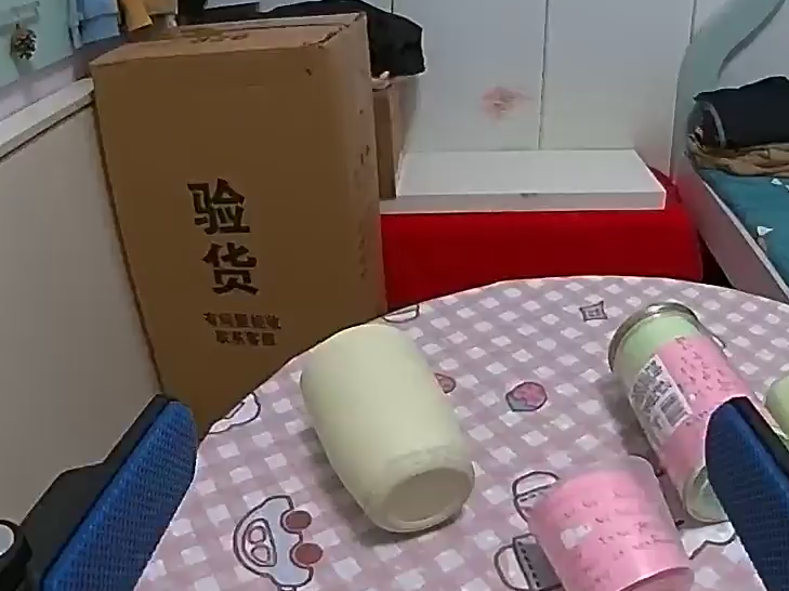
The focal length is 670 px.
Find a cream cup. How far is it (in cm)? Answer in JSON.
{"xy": [385, 431], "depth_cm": 32.0}
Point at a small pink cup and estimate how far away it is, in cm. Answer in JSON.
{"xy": [614, 546], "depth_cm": 26.2}
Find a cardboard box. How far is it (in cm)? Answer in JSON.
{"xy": [245, 194], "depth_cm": 107.4}
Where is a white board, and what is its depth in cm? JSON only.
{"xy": [523, 179], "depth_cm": 159.5}
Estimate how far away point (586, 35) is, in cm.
166.1
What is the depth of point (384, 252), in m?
1.479
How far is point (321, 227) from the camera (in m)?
1.103
